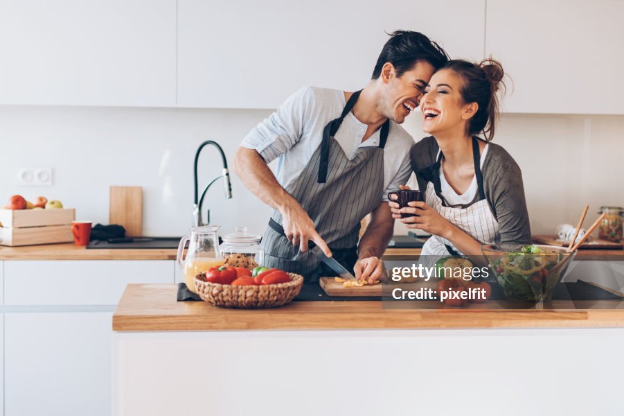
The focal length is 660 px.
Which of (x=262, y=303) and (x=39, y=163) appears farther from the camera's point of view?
(x=39, y=163)

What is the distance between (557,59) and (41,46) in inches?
98.2

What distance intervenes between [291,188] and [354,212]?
10.2 inches

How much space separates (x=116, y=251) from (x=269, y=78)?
1.08m

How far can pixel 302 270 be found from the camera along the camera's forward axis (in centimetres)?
250

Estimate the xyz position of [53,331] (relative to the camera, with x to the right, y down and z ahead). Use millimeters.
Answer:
(-1156, 553, 2940)

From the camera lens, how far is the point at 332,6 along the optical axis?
3.17 meters

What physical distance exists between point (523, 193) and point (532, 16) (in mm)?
1301

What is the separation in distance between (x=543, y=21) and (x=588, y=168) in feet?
3.13

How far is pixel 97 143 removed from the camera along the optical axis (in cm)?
354

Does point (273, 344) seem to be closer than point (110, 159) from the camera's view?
Yes

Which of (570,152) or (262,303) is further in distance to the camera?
(570,152)

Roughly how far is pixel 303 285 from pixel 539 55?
1.90m

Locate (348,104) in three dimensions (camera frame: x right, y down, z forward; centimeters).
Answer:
(14, -39, 249)

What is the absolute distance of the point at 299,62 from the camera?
10.4ft

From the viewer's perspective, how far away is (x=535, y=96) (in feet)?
10.7

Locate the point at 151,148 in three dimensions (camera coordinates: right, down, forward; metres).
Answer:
(-0.88, -0.33, 3.57)

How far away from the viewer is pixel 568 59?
3.26 meters

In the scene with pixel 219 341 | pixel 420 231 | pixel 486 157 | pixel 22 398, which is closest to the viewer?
pixel 219 341

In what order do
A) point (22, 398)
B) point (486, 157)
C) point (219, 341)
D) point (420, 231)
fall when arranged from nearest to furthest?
point (219, 341) → point (486, 157) → point (22, 398) → point (420, 231)

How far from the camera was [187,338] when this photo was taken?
1626 mm

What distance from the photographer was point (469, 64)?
2272 millimetres

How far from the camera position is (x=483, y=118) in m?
2.31
